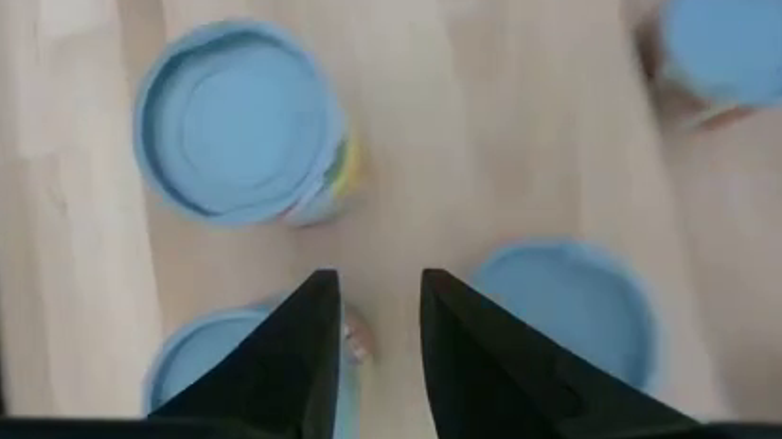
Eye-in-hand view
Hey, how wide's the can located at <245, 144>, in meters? about 0.067 meters
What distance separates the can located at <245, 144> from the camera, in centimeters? about 19.8 centimeters
